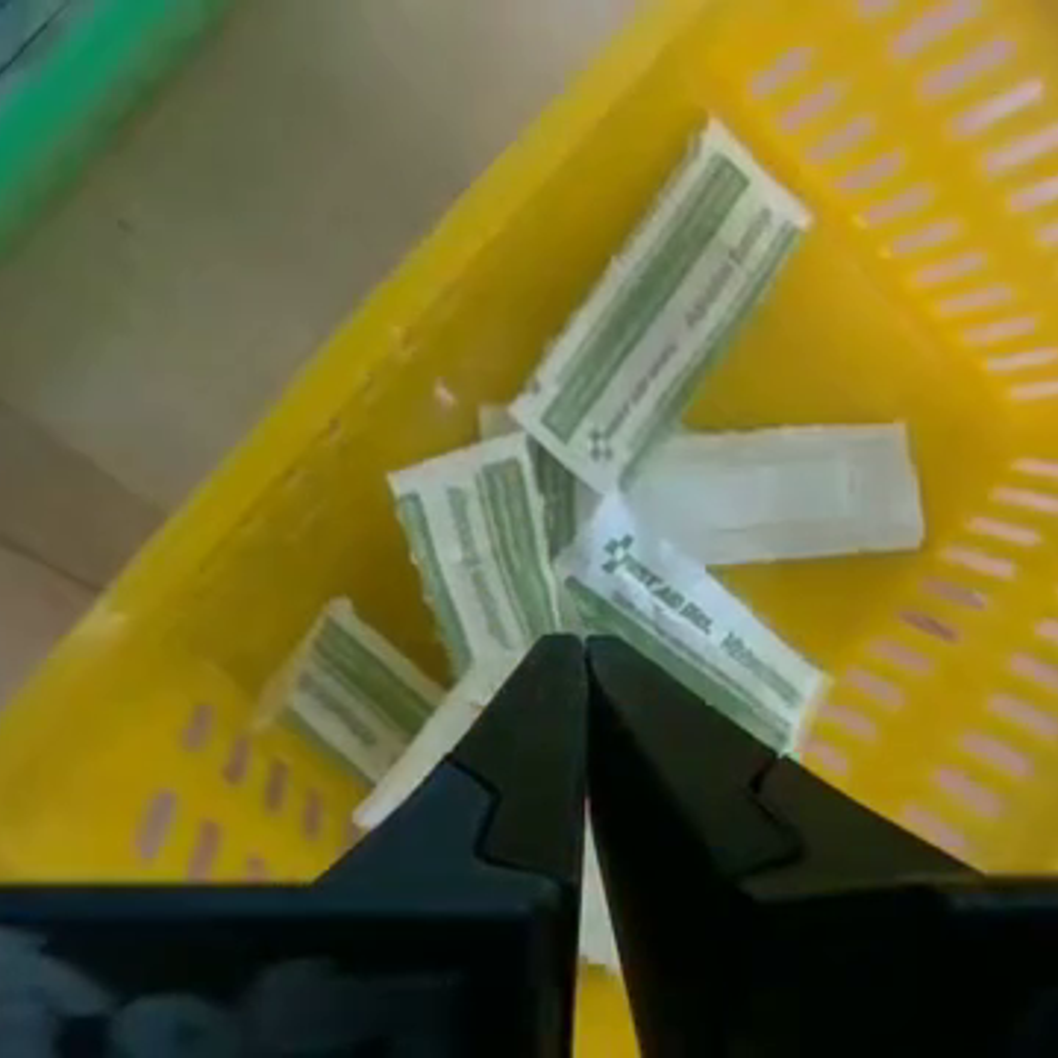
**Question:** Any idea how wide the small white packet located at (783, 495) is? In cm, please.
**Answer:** 2cm

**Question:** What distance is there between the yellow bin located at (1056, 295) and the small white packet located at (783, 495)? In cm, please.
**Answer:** 5cm

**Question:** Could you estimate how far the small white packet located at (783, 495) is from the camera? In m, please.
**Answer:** 0.16m

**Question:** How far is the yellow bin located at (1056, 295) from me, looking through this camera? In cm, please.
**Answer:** 14cm

